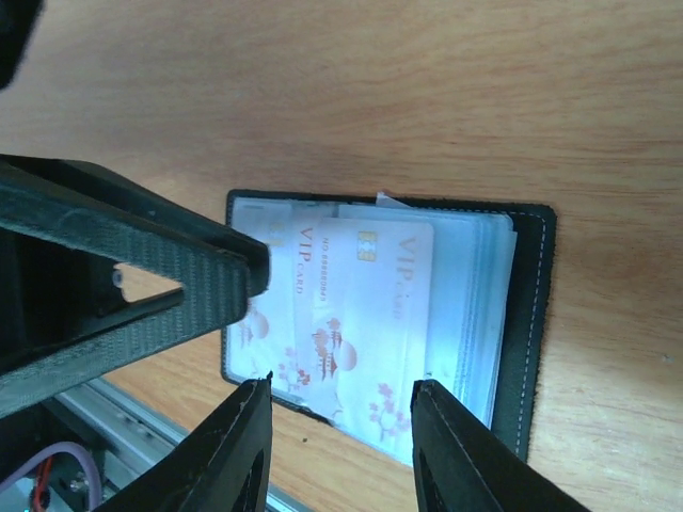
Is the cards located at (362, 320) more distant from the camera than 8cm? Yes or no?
Yes

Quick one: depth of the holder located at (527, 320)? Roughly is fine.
The holder located at (527, 320) lies at roughly 0.14m from the camera.

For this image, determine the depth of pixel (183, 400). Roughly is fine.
Looking through the camera, pixel (183, 400) is about 0.26m away.

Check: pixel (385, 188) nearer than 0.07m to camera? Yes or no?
No

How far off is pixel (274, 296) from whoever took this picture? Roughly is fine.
Measured from the camera, pixel (274, 296) is 0.20m away.

